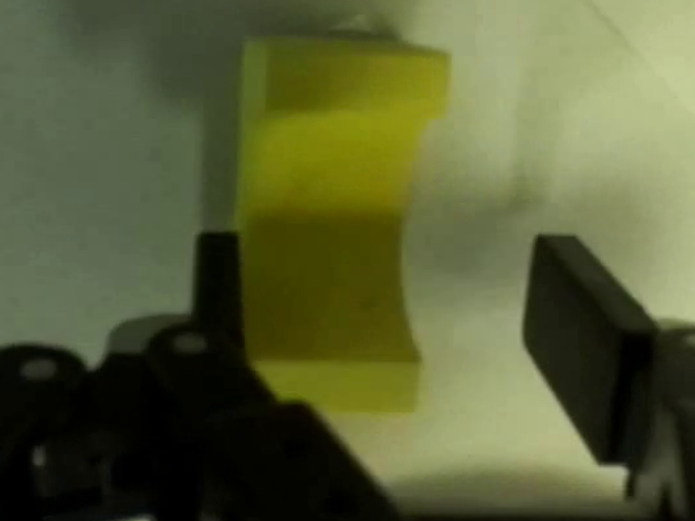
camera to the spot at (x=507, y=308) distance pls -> about 19.7 cm
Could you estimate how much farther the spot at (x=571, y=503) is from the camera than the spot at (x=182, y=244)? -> about 3.5 cm
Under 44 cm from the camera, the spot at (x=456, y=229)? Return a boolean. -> true
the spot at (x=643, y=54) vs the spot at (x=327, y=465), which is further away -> the spot at (x=643, y=54)
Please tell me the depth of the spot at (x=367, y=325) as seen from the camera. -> about 16.1 cm
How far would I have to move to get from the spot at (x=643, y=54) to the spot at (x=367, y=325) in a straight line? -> about 7.6 cm
